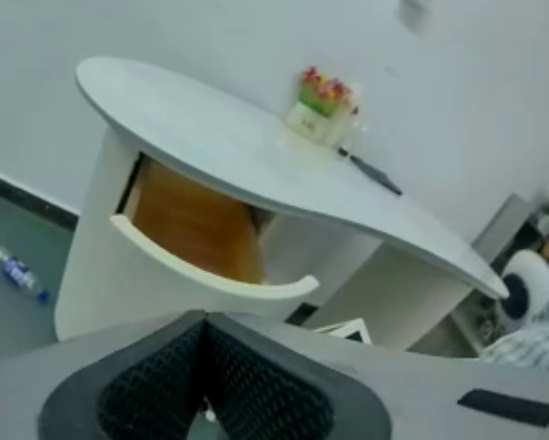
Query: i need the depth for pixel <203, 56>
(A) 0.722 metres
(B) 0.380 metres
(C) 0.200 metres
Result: A
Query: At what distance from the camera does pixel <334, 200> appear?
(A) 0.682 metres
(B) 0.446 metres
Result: B
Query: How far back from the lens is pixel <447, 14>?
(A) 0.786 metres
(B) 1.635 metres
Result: A
